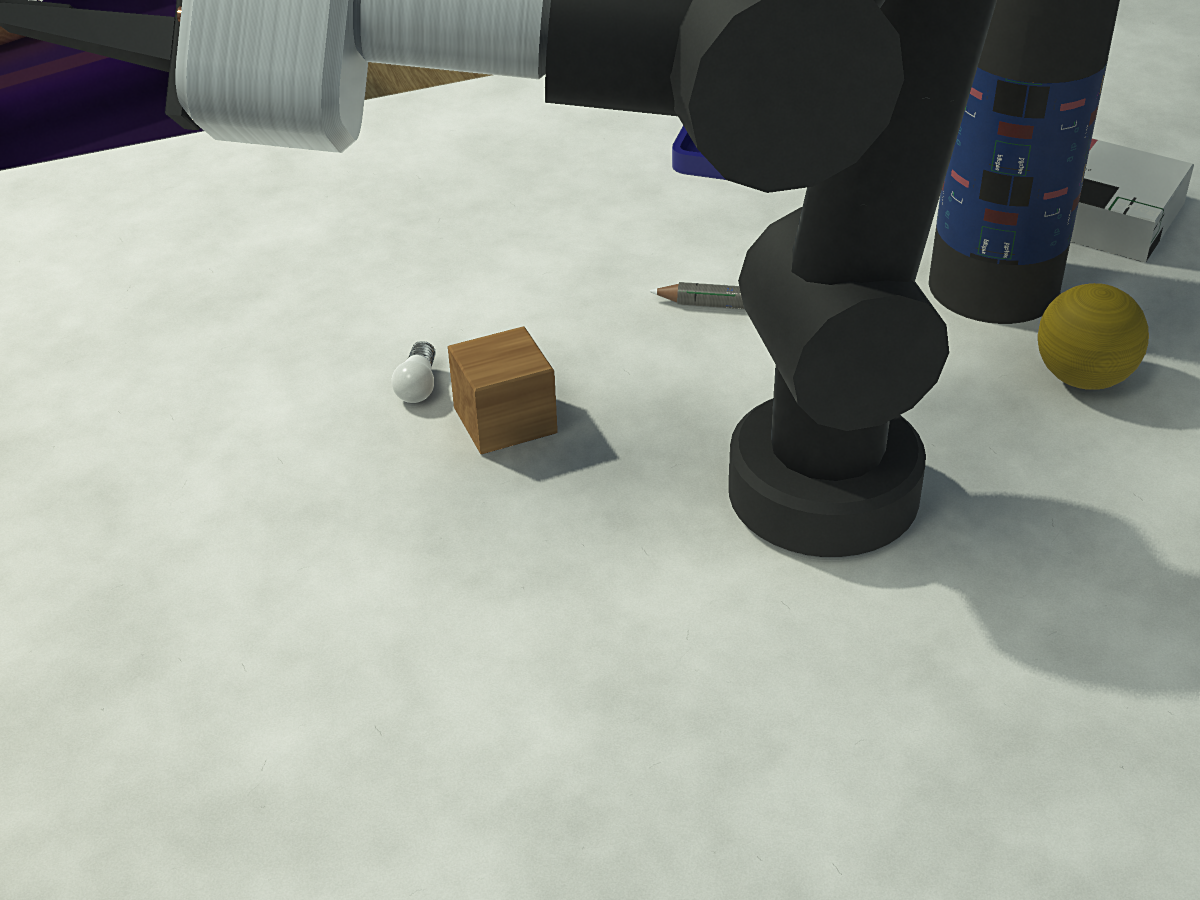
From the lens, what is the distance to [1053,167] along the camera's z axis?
82.0cm

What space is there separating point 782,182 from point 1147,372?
0.414m

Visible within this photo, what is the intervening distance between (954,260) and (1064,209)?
0.066 m

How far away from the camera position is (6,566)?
2.450 feet

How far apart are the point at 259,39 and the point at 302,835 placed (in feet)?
1.035

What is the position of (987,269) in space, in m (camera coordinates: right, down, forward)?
(0.217, -0.101, 0.864)

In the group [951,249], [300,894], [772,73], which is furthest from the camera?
[951,249]

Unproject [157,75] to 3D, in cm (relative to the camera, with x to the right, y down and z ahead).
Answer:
(-68.8, -58.2, 239.8)

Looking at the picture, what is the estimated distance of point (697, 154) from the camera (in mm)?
1012

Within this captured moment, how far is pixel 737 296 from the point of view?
35.12 inches

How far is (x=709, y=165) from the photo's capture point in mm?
1012

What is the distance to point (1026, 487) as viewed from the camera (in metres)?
0.775

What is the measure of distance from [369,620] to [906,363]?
271 mm

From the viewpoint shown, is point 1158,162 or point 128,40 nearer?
point 128,40

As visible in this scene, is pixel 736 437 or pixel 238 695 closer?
pixel 238 695

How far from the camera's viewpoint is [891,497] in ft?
2.371

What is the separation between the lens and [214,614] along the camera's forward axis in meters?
0.719
